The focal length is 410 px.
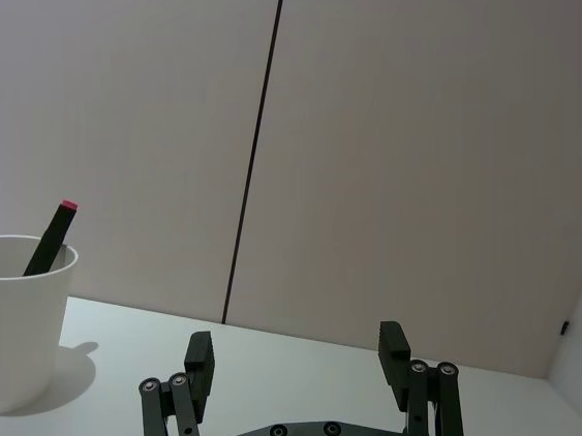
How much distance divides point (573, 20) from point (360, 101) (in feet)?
0.698

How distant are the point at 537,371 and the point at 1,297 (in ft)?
1.956

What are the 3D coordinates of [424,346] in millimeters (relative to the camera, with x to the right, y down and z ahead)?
(170, 164, 519)

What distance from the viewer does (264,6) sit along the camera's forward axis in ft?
1.282

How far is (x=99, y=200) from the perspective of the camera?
458 mm

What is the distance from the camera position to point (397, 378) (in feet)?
0.470

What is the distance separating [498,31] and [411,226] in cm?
21.4

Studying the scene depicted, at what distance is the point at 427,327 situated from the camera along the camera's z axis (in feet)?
1.674

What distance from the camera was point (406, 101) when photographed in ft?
1.374

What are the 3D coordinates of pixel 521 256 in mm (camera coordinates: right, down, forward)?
(270, 45, 476)

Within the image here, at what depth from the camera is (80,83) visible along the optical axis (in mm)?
414

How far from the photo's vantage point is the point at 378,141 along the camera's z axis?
43.3cm

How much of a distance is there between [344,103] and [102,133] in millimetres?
259

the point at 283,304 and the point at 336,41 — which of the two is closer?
the point at 336,41

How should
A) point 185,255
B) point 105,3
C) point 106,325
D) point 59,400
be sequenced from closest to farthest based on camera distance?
point 59,400 < point 105,3 < point 106,325 < point 185,255

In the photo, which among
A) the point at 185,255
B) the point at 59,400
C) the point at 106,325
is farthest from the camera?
the point at 185,255

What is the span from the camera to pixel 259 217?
46.5cm

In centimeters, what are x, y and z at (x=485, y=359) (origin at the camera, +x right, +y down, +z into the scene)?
(25.1, 18.2, 52.4)

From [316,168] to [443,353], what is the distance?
29.4 centimetres

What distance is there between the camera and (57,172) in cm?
44.6

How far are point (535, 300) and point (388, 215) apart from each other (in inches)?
8.58

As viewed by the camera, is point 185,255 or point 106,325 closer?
point 106,325

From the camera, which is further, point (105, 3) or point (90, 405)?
point (105, 3)
